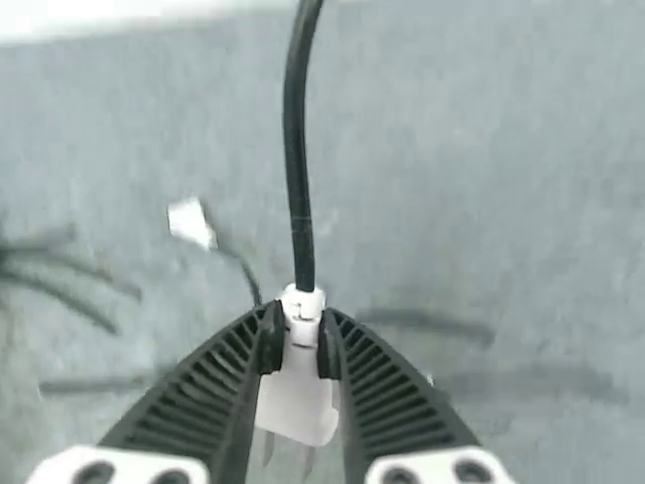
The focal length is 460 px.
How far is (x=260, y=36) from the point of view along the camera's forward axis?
0.430m

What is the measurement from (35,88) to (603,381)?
0.501m

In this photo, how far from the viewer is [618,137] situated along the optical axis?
383 mm

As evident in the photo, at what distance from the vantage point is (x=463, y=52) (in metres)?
0.423

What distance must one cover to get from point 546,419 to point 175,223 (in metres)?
0.288

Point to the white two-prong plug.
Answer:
[294,402]

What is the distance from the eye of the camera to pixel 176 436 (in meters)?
0.081

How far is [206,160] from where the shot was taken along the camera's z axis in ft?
1.216

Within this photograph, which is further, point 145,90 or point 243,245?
point 145,90

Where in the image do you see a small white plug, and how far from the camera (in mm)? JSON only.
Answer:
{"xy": [189, 223], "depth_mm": 346}

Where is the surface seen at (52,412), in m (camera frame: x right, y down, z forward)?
(-0.167, 0.111, 0.289)

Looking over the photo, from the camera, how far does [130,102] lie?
39.6cm

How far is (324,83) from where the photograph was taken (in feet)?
1.334

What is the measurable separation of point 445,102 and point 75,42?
343 millimetres

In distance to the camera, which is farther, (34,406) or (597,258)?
(597,258)

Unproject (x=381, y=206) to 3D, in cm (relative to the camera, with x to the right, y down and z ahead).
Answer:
(4.9, -2.4, 35.4)

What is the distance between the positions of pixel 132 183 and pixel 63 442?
7.36 inches

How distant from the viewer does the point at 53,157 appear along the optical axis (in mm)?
371

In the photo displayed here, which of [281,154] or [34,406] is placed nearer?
[34,406]
